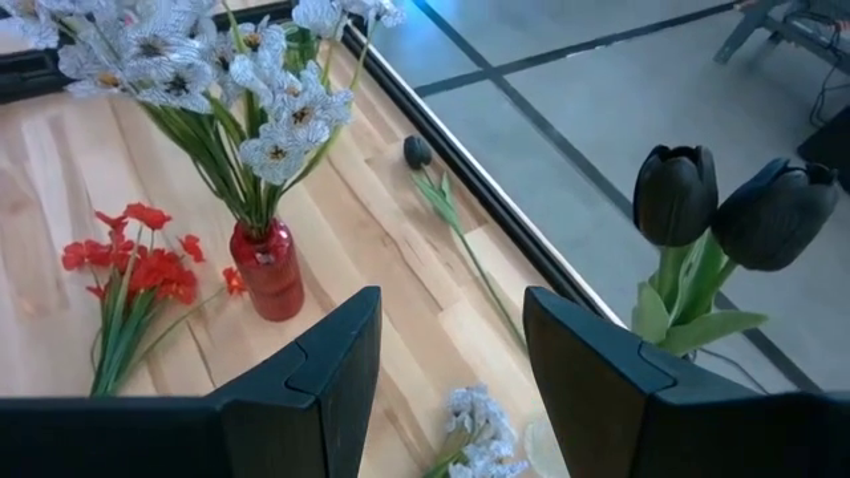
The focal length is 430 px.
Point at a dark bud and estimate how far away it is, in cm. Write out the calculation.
Position in the image: (419, 152)
Edge pixels: (409, 135), (424, 166)
Span in pixels = sqrt((424 - 409)^2 + (166 - 135)^2) = 34 px
Real span: about 4.6 cm
Depth = focal length * real span / span in pixels = 430 * 4.6 / 34 = 58.2 cm
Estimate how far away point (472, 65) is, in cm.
212.1
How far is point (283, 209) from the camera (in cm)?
51.4
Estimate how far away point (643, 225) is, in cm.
19.9
